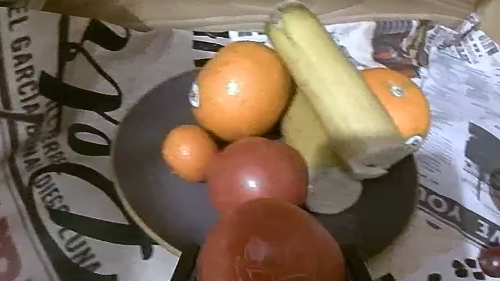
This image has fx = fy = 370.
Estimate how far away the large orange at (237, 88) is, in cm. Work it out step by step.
Real size ≈ 5.7 cm
Endpoints: (211, 60), (274, 128)
Size in pixels = √((274 − 211)² + (128 − 60)²) = 93 px
Depth = focal length × real size ÷ size in pixels = 370 × 5.7 ÷ 93 = 22.7 cm
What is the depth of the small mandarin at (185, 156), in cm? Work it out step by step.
Real size ≈ 3.0 cm
Endpoints: (178, 176), (198, 126)
Size in pixels = √((198 − 178)² + (176 − 126)²) = 54 px
Depth = focal length × real size ÷ size in pixels = 370 × 3.0 ÷ 54 = 20.6 cm
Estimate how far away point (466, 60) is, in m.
0.43
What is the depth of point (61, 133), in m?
0.23
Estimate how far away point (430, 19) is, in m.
0.42
